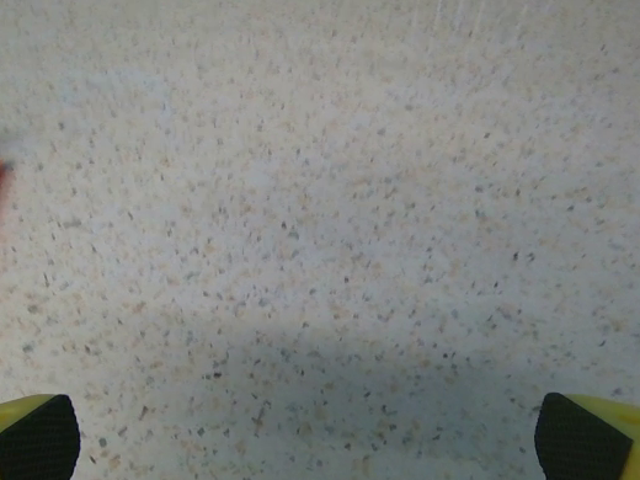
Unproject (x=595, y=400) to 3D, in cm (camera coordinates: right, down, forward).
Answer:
(4.9, 2.8, 8.7)

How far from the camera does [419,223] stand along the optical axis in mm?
217

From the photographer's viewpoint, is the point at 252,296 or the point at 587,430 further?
the point at 252,296

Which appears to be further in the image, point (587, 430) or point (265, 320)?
point (265, 320)

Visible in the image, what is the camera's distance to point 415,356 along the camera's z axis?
0.586 ft

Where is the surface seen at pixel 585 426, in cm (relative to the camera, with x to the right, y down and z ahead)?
(4.3, 3.0, 8.0)

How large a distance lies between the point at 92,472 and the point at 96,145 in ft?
0.534

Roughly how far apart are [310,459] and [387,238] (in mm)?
97

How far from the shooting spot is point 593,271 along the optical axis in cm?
20.2

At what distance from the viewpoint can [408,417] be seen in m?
0.165

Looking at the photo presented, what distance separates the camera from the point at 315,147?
0.247 meters

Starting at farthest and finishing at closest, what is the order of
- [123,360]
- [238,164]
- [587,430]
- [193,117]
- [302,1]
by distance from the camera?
[302,1]
[193,117]
[238,164]
[123,360]
[587,430]

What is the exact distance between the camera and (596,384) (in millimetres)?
173

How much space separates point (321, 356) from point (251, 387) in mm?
28

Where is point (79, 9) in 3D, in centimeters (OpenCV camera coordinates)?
(-17.2, -16.5, 33.5)

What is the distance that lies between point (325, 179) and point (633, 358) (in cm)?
14.4

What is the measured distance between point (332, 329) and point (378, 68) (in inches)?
6.88

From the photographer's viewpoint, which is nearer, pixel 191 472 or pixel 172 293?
pixel 191 472

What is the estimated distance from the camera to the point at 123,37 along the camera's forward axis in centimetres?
31.1

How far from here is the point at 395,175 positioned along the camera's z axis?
0.772 ft

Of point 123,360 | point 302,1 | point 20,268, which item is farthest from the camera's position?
point 302,1

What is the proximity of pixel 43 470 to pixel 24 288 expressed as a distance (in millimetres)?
137

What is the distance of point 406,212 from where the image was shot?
221mm
